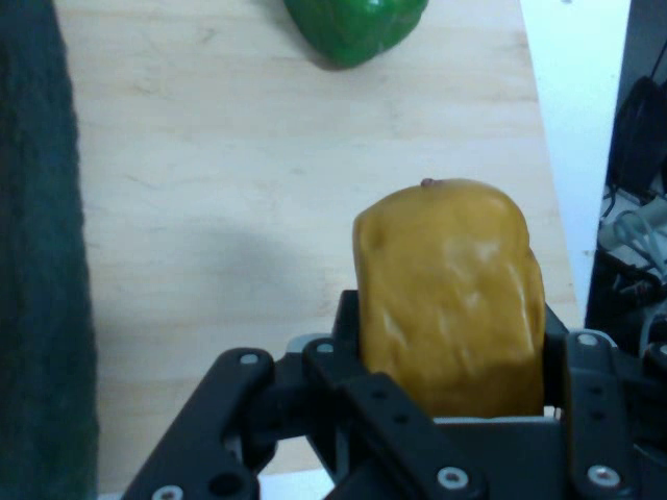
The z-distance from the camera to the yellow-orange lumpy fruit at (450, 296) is 154 millimetres.
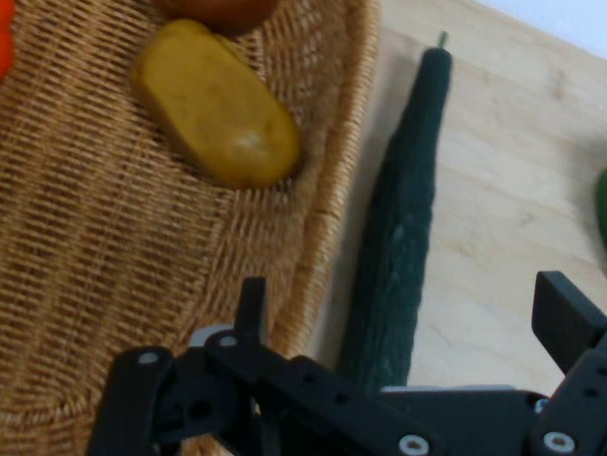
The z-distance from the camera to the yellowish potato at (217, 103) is 288 millimetres.
